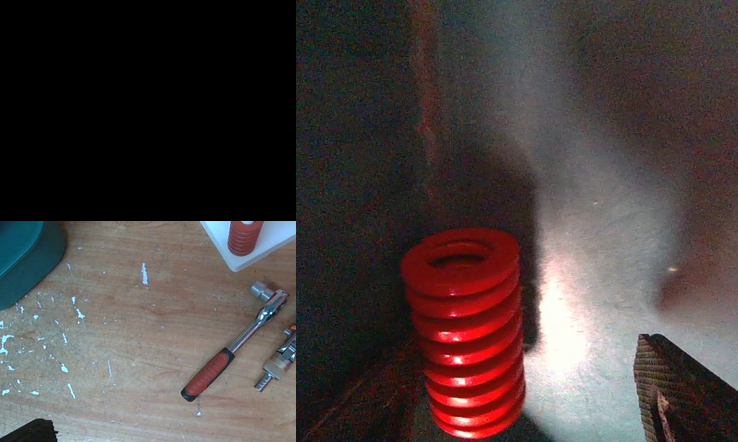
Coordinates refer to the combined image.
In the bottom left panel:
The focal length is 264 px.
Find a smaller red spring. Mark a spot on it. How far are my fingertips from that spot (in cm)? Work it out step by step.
Where the fingertips would meet: pixel (179, 430), depth ~ 9.6 cm
Smaller red spring: pixel (245, 228), depth ~ 23.3 cm
Forward = object depth - fingertip depth = 23.3 - 9.6 = 13.7 cm
Right of the fingertips ~ 6.0 cm
Down from the fingertips ~ -13.1 cm
Total distance = sqrt(forward**2 + right**2 + down**2) = sqrt(13.7**2 + 6.0**2 + (-13.1)**2) = 19.9 cm
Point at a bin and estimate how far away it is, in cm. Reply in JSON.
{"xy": [2, 247], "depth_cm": 33.2}
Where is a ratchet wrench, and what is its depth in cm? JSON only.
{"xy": [233, 351], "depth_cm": 26.9}
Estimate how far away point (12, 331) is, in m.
0.318
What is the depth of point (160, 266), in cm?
30.7
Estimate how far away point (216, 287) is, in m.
0.296
